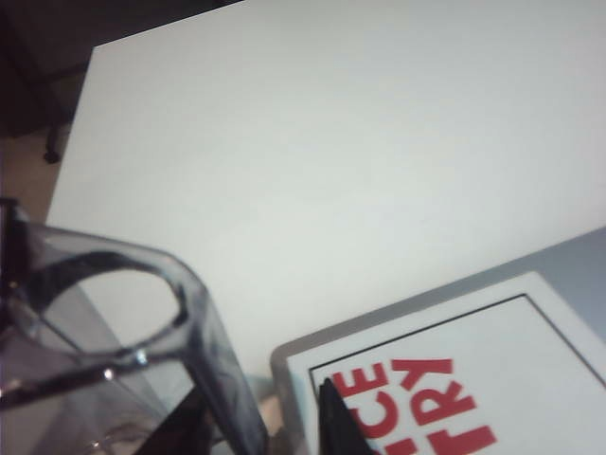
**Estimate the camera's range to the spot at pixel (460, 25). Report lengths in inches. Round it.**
15 in from the camera.

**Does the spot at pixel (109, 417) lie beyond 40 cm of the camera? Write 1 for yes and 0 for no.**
0

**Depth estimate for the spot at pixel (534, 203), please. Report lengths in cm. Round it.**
Maybe 20 cm.

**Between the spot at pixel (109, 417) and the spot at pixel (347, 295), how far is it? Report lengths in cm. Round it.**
Close to 10 cm.

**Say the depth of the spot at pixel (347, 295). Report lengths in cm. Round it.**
It's about 19 cm away.

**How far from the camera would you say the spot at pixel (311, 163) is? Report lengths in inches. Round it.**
About 11 in from the camera.

